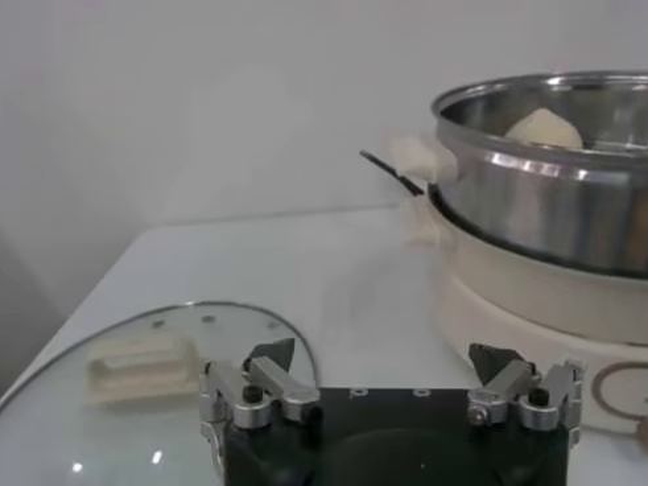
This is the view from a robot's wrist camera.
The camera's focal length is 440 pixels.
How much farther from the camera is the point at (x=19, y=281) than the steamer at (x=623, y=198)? 0.544 m
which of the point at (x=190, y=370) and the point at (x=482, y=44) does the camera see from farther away the point at (x=482, y=44)
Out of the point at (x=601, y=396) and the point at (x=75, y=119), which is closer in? the point at (x=601, y=396)
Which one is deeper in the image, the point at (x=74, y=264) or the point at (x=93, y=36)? the point at (x=74, y=264)
